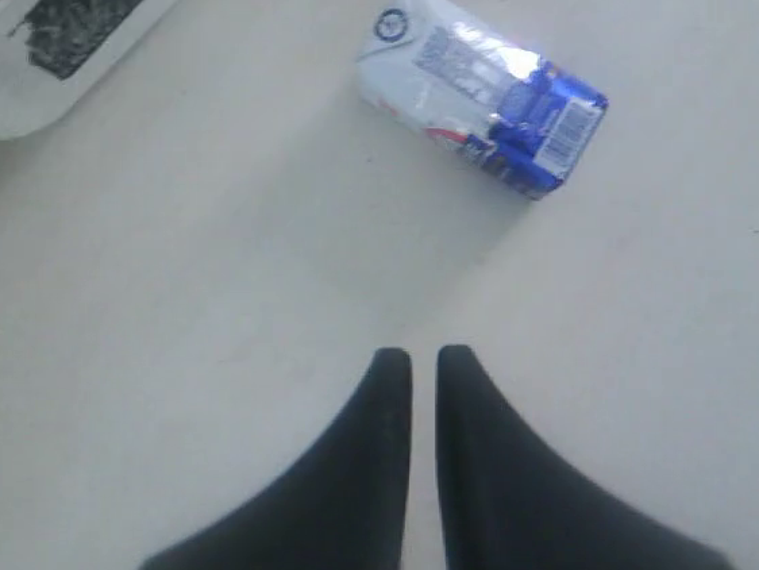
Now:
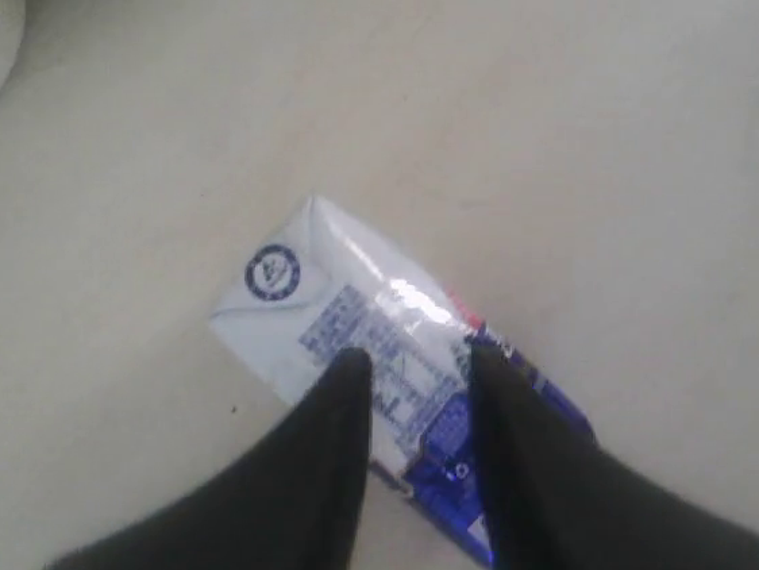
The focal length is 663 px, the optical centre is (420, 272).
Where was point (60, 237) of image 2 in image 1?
[238, 77]
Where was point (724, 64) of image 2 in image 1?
out of view
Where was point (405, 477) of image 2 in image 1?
[488, 137]
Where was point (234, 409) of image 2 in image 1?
[367, 166]
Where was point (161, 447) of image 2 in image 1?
[327, 196]
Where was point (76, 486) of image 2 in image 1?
[281, 227]
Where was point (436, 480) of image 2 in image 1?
[504, 137]
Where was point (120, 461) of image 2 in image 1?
[304, 207]
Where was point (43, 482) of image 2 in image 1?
[260, 227]
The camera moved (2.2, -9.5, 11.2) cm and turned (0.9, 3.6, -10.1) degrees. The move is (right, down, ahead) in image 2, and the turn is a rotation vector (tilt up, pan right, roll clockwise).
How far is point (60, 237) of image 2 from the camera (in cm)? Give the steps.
Match in image 1: (238, 77)
Lens distortion: small
Without the rotation = (238, 77) rotated by (-0.9, -3.6, 10.1) degrees = (231, 52)
Parallax in y = 52 − 237 = -185 px
Pixels from centre = 52 − 272 = -220 px
Depth = (focal length × move down − pixels from centre × move ahead) / parallax = (663 × (-9.5) − (-220) × 11.2) / (-185) = (-6298.5 − (-2464)) / (-185) = -3834.5 / (-185) = 20.7 cm
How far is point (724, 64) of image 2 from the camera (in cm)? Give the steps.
Match in image 1: out of view, so can't triangulate
Estimated depth ≈ 23.4 cm
